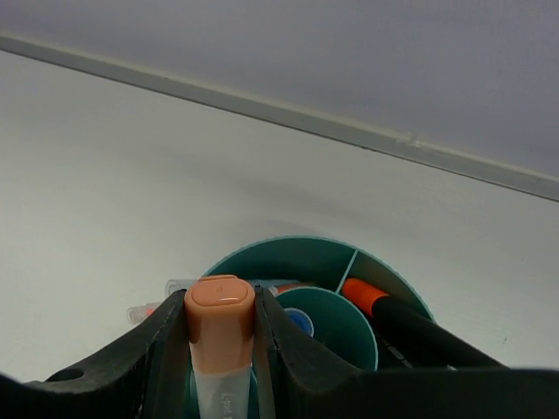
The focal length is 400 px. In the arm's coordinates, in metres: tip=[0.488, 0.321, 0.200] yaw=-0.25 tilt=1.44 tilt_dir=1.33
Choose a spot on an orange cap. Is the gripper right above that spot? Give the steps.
Orange cap: at (219, 304)
Where the gripper would land: (221, 298)
Gap right in the image ≈ 0.001 m
Gap up in the image ≈ -0.010 m
Image right, in the arm's axes = (cos(yaw), sin(yaw)) = (cos(-0.25), sin(-0.25)) = (0.969, -0.247)
Image up, in the arm's axes = (-sin(yaw), cos(yaw)) = (0.247, 0.969)
Move = gap right · image right + gap up · image up = 0.001 · (0.969, -0.247) + (-0.010) · (0.247, 0.969) = (-0.002, -0.010) m
New position = tip + move = (0.488, 0.321) + (-0.002, -0.010) = (0.486, 0.311) m
Distance to move = √((-0.002)² + (-0.010)²) = 0.010 m
Lined up (within 0.02 m)? 0.010 < 0.02, so yes
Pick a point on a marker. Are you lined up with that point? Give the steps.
Marker: at (407, 327)
Where the gripper would land: (221, 298)
Gap right in the image ≈ 0.086 m
Gap up in the image ≈ 0.007 m, after correcting for the viewing angle (in raw pixels, the point is below the landing spot)
Image right, in the arm's axes = (cos(yaw), sin(yaw)) = (cos(-0.25), sin(-0.25)) = (0.969, -0.247)
Image up, in the arm's axes = (-sin(yaw), cos(yaw)) = (0.247, 0.969)
Move = gap right · image right + gap up · image up = 0.086 · (0.969, -0.247) + 0.007 · (0.247, 0.969) = (0.085, -0.014) m
New position = tip + move = (0.488, 0.321) + (0.085, -0.014) = (0.573, 0.307) m
Distance to move = √(0.085² + (-0.014)²) = 0.086 m
Lined up (within 0.02 m)? 0.086 ≥ 0.02, so no
